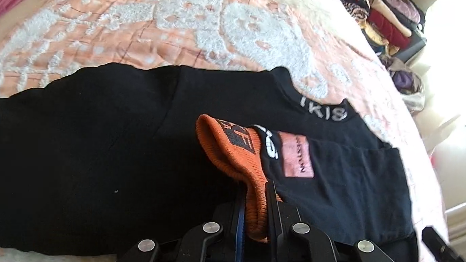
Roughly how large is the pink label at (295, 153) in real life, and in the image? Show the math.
Real span ≈ 4.5 cm
Edges: (293, 134), (299, 177)
Span in pixels = √((299 − 293)² + (177 − 134)²) = 43 px
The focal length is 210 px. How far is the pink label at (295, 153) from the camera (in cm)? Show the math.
Depth = focal length × real span / span in pixels = 210 × 4.5 / 43 = 22.0 cm
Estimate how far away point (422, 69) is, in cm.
134.7
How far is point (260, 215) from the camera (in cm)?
10.0
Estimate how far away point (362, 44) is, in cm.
66.4
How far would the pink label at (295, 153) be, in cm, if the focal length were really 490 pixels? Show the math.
Depth = focal length × real span / span in pixels = 490 × 4.5 / 43 = 51.3 cm
